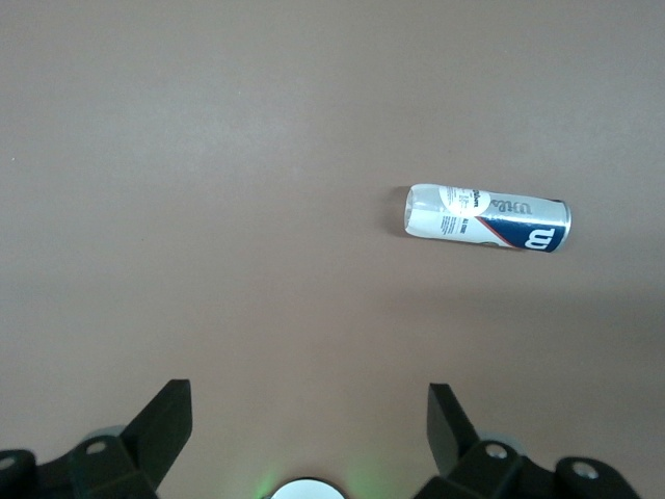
Input: How far apart sideways are the gripper tips and the can at pixel column 442, row 212, and in what direction? Use centimeters. Round it. Reply in plain English.
Output: The side offset from the fingertips to the can at pixel column 442, row 212 works out to 15 centimetres to the right.
Input: fingertips to the can at pixel column 442, row 212, forward component along the gripper's pointing direction only? Use centimeters. Round it. Reply in plain English.
Output: Along where the gripper points, the separation between its tips and the can at pixel column 442, row 212 is 38 centimetres.
